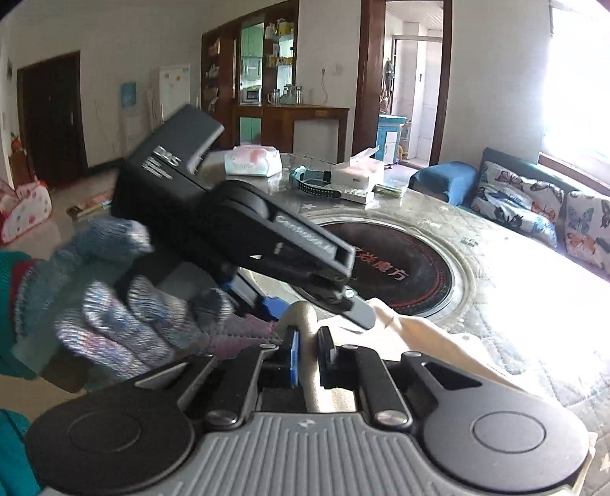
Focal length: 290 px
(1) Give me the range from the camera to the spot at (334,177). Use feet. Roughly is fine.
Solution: 2ft
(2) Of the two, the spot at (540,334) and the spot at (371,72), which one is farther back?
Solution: The spot at (371,72)
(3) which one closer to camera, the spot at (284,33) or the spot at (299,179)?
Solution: The spot at (299,179)
